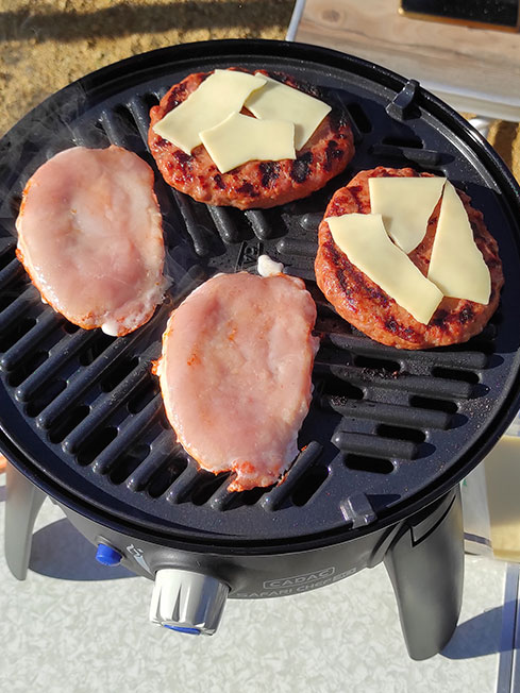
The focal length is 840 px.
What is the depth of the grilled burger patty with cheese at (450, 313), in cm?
41.0
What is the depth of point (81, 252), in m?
0.420
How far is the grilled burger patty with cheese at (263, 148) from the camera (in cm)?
43.4
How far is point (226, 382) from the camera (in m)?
0.396
